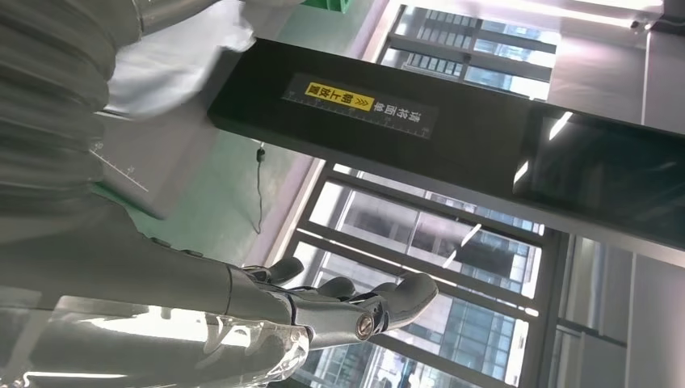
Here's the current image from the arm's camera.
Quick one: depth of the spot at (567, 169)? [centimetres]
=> 33.9 cm
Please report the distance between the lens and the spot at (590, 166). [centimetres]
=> 33.7 cm
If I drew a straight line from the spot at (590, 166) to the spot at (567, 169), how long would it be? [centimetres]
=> 2.2 cm
